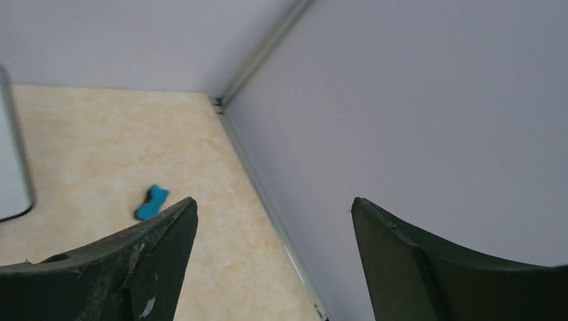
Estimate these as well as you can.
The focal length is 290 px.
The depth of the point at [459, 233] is 51.8 cm.
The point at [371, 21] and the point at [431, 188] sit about 34.0 cm from each other.
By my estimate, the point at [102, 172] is 51.9 cm from the camera.
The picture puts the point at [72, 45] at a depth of 49.4 cm.
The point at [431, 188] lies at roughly 53.7 cm from the camera.
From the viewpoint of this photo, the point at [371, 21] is 55.8 cm away.
